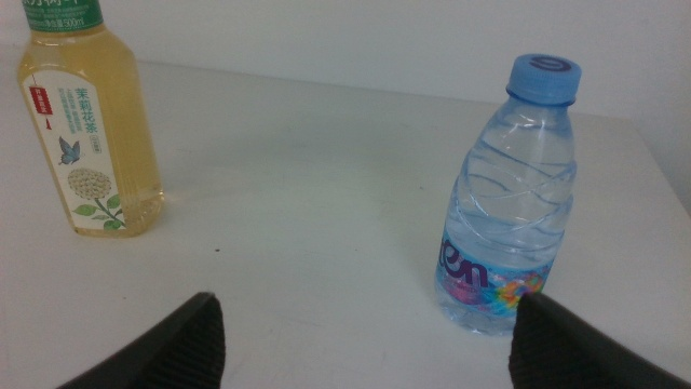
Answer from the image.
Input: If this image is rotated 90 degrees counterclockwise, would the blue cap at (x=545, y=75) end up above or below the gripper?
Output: above
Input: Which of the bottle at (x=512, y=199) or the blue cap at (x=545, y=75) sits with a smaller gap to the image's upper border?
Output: the blue cap
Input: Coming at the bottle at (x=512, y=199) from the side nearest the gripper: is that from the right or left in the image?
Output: left
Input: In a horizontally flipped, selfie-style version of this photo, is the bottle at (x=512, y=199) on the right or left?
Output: left
